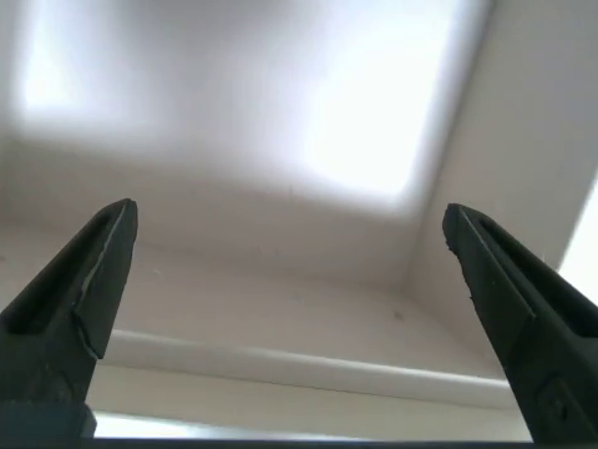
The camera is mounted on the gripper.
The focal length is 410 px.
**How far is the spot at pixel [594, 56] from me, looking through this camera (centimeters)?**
23.1 cm

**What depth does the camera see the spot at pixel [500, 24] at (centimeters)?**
30.5 cm

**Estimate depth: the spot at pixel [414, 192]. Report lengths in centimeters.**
35.7 cm

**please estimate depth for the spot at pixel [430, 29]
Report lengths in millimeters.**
335 mm

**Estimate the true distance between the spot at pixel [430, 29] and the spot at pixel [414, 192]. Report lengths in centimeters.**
13.0 cm

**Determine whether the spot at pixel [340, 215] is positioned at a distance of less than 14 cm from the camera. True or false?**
false

